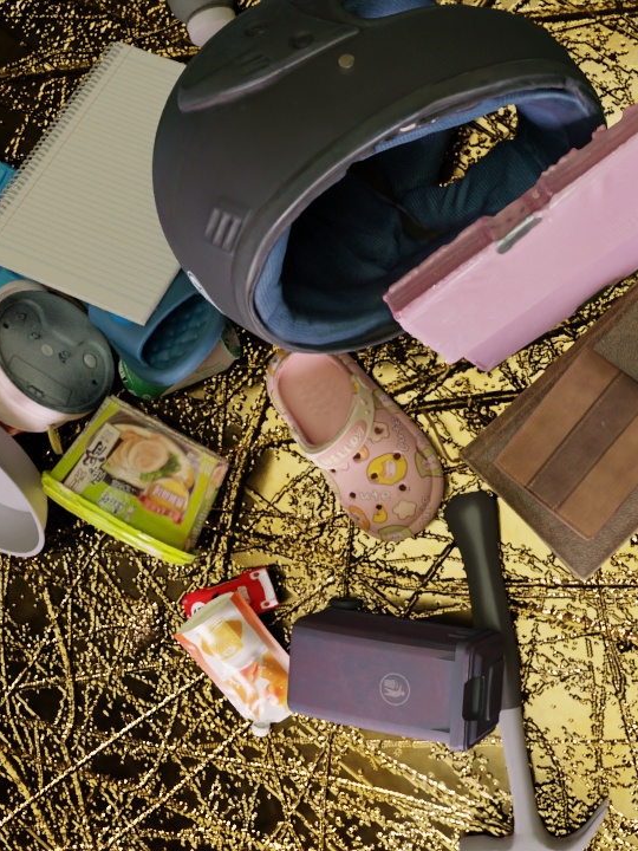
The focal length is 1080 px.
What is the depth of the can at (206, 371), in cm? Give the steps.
Edges: (124, 384), (241, 345)
Actual span parallel to the image plane ≈ 10.8 cm
Span in pixels = √((241 − 124)² + (384 − 345)²) = 123 px
Distance = focal length × actual span ÷ span in pixels = 1080 × 10.8 ÷ 123 = 94.8 cm
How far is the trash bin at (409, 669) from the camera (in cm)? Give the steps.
Edges: (291, 661), (502, 695)
Actual span parallel to the image plane ≈ 17.1 cm
Span in pixels = √((502 − 291)² + (695 − 661)²) = 214 px
Distance = focal length × actual span ÷ span in pixels = 1080 × 17.1 ÷ 214 = 86.3 cm
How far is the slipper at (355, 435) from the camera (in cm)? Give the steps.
Edges: (280, 351), (413, 537)
Actual span parallel to the image plane ≈ 18.9 cm
Span in pixels = √((413 − 280)² + (537 − 351)²) = 229 px
Distance = focal length × actual span ÷ span in pixels = 1080 × 18.9 ÷ 229 = 89.1 cm
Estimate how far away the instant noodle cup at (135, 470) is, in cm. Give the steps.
Edges: (43, 472), (194, 558)
Actual span parallel to the image plane ≈ 14.6 cm
Span in pixels = √((194 − 43)² + (558 − 472)²) = 174 px
Distance = focal length × actual span ÷ span in pixels = 1080 × 14.6 ÷ 174 = 90.6 cm
